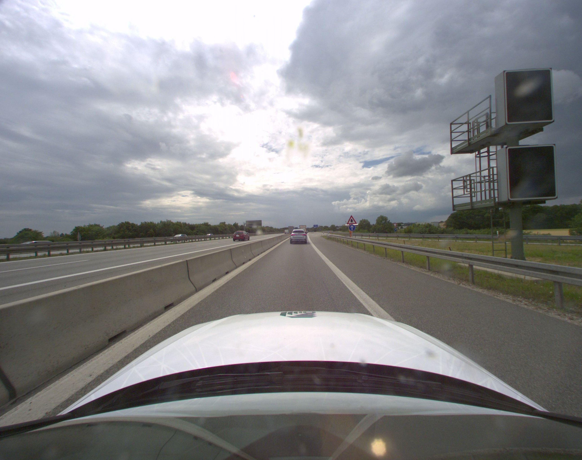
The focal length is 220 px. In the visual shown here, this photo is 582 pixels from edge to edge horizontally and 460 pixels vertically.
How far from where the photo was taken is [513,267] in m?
4.81

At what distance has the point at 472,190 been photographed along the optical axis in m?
8.12

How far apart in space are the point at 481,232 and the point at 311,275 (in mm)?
40382

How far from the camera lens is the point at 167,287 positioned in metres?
4.68

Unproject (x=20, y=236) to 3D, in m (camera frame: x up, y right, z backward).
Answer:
(-2.65, -95.99, -76.23)

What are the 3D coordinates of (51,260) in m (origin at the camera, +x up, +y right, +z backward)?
(-1.80, -14.14, -12.67)

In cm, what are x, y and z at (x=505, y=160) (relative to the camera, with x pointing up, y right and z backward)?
(198, 624, -645)

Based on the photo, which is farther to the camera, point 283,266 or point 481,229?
point 481,229

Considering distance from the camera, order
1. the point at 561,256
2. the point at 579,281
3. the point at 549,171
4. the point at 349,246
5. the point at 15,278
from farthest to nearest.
the point at 349,246
the point at 561,256
the point at 15,278
the point at 549,171
the point at 579,281

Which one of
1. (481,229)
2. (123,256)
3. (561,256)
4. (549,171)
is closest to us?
(549,171)

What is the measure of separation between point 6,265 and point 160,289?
13.2 m

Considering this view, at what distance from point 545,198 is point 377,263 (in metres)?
5.55

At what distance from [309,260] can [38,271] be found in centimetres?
1134

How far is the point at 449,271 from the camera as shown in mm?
7832

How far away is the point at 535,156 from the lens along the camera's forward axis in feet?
21.3

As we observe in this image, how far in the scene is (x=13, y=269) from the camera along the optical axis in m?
9.59

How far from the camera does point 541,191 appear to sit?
651cm

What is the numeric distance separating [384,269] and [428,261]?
3250 millimetres

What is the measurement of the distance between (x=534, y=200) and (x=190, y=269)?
10664mm

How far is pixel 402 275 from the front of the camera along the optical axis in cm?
707

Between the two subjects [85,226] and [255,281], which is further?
[85,226]

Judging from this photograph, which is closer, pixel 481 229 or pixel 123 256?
pixel 123 256

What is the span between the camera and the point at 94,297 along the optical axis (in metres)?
3.02
